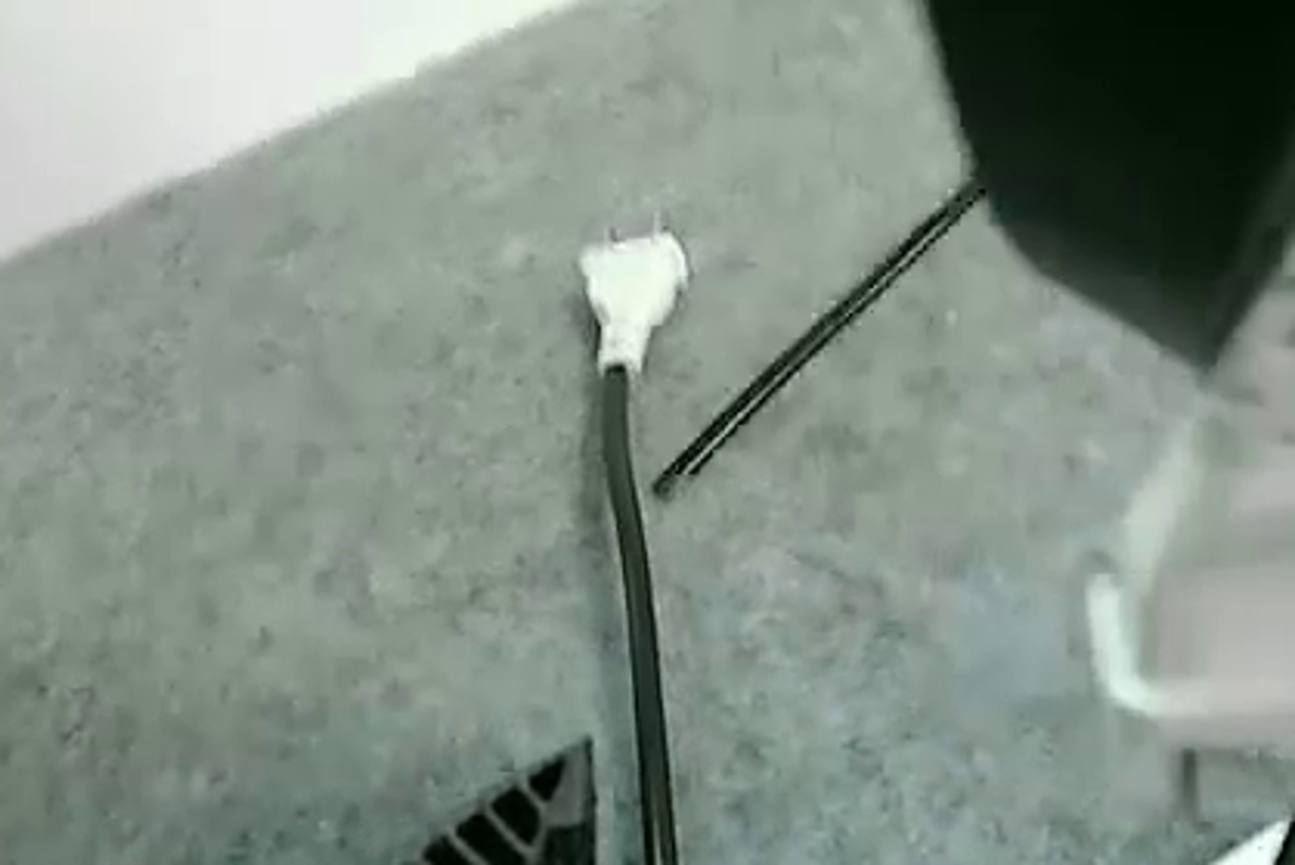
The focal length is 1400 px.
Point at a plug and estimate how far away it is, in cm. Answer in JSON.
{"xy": [633, 277], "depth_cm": 31.2}
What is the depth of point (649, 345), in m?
0.31
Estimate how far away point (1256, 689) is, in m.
0.10
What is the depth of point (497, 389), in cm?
31.7
